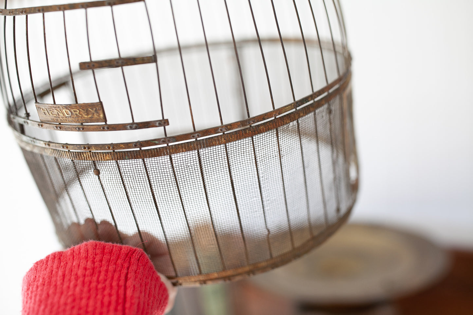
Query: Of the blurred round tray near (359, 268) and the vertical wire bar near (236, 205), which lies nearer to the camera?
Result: vertical wire bar
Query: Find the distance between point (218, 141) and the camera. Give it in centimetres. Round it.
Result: 48
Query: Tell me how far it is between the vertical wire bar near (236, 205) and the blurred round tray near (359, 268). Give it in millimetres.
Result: 604
